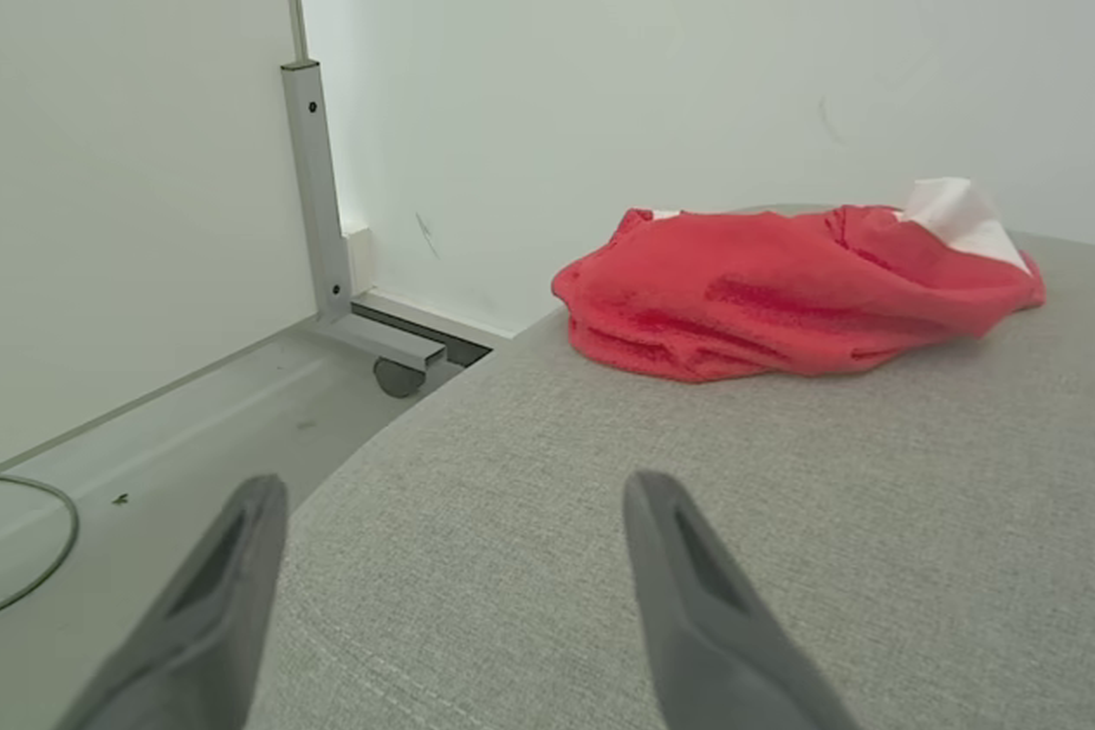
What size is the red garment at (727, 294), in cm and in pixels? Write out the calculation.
Actual span ≈ 19.9 cm
Opposite edges: (558, 297), (1043, 289)
Span in the image = √((1043 - 558)² + (297 - 289)²) = 485 px
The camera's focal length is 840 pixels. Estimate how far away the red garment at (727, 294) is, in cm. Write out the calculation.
Depth = focal length × actual span / span in the image = 840 × 19.9 / 485 = 34.5 cm
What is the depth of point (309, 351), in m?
1.121
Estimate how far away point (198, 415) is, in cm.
100.7
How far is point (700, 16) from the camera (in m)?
0.717
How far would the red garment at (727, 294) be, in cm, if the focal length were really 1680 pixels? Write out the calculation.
Depth = focal length × actual span / span in the image = 1680 × 19.9 / 485 = 68.9 cm
